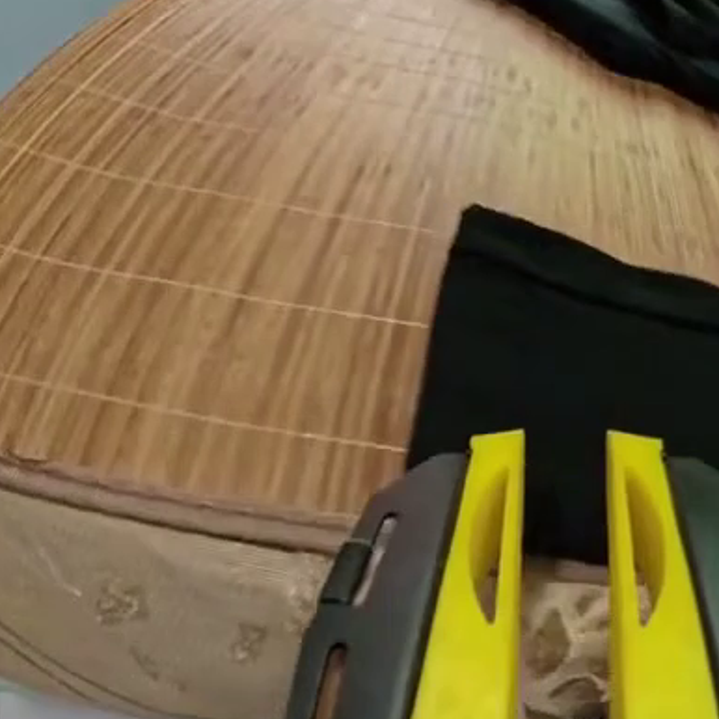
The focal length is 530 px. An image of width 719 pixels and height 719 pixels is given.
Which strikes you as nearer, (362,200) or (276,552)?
(276,552)

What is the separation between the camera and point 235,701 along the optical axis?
0.291 metres

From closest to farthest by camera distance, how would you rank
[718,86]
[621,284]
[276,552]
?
[276,552] < [621,284] < [718,86]

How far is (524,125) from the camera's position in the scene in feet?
1.589

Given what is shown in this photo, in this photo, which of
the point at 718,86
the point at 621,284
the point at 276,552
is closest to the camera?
the point at 276,552

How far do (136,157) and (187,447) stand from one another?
10.42 inches

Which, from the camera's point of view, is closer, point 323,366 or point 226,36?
point 323,366

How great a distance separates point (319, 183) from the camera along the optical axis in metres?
0.414

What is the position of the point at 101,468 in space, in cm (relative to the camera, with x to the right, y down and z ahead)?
(-14.4, 5.2, 27.9)

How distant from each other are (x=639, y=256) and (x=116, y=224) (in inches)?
15.89

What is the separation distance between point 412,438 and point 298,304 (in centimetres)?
11.7

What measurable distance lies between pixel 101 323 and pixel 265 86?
289 mm

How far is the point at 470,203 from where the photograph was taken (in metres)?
0.407

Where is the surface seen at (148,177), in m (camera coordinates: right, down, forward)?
(-0.173, -0.142, 0.408)

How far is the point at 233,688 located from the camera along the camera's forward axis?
0.285 metres

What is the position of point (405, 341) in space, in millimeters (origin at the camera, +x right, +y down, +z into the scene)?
(27, -11, 327)

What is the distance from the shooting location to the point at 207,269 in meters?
0.360

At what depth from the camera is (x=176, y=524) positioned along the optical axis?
265 mm

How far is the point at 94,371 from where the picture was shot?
1.024 ft

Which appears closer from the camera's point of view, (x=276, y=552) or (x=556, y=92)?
(x=276, y=552)

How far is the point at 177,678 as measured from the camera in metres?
0.293

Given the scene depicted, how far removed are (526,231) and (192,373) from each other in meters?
0.254

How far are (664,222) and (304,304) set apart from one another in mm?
322
